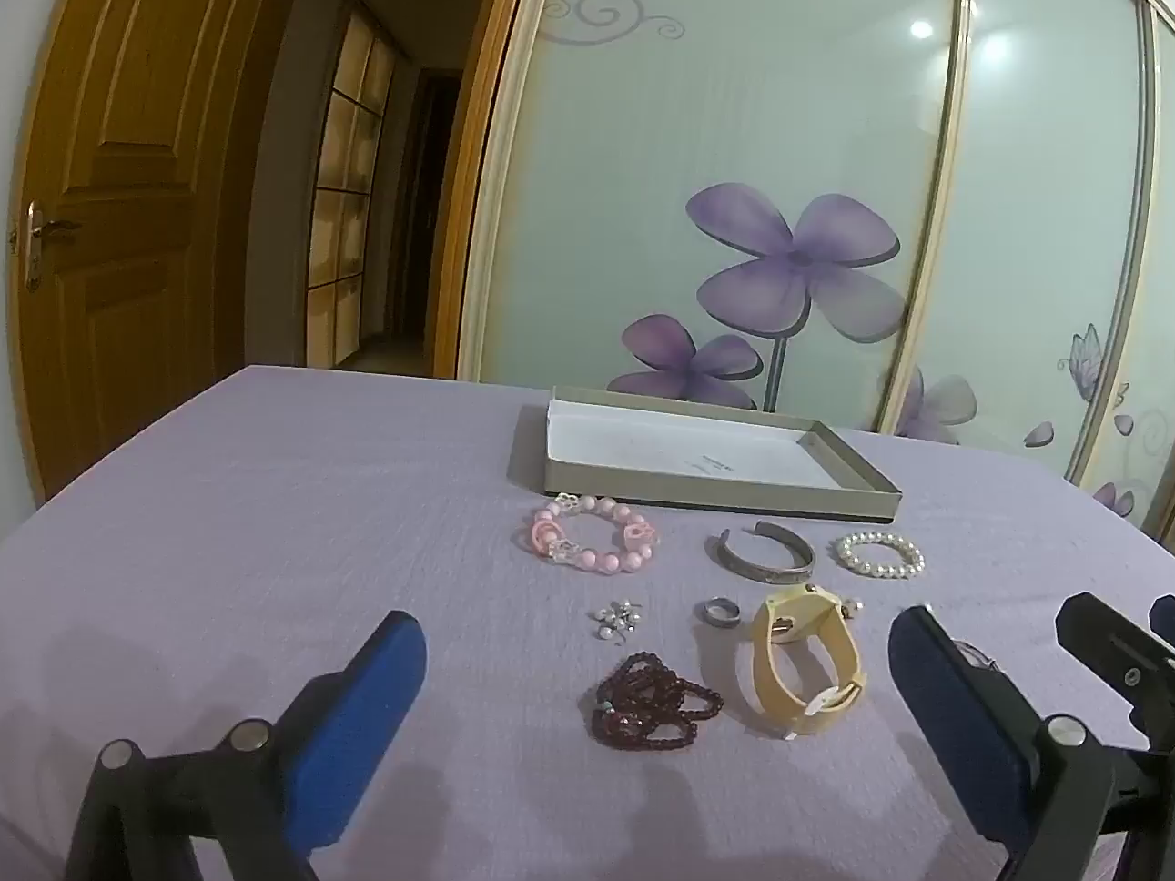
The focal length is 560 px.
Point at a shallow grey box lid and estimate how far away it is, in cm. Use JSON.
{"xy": [709, 501], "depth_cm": 41.0}
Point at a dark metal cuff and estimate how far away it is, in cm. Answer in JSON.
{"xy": [762, 557], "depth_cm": 36.6}
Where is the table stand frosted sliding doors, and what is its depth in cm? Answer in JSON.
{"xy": [800, 141], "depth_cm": 84.6}
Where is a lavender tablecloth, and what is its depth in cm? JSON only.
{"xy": [208, 560], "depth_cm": 23.2}
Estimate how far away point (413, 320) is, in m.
3.70
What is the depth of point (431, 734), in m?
0.19
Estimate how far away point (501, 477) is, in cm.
40.4
